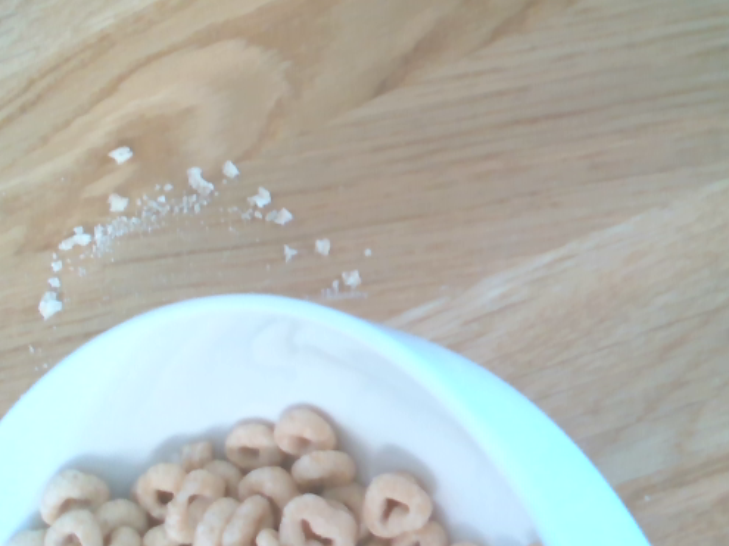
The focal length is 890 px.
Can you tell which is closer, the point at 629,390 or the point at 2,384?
the point at 629,390

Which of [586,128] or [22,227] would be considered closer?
[586,128]

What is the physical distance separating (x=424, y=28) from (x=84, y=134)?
92 mm

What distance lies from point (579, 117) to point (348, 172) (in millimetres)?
55

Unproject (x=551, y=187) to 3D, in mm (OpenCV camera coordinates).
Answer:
(42, -19, 198)

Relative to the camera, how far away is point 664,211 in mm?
190

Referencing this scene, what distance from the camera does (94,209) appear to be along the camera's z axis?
0.756 feet

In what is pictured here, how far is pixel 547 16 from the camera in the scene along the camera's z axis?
0.668 ft

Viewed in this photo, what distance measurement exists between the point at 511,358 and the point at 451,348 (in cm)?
1.4

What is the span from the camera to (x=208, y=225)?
0.724 ft

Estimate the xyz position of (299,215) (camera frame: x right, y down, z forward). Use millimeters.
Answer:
(-16, -14, 214)

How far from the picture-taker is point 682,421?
184mm

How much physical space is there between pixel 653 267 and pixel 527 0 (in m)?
0.07

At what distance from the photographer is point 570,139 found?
0.650ft

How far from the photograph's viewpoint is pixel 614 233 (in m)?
0.19

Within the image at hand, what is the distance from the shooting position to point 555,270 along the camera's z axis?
0.20m

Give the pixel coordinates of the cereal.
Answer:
[317, 529]
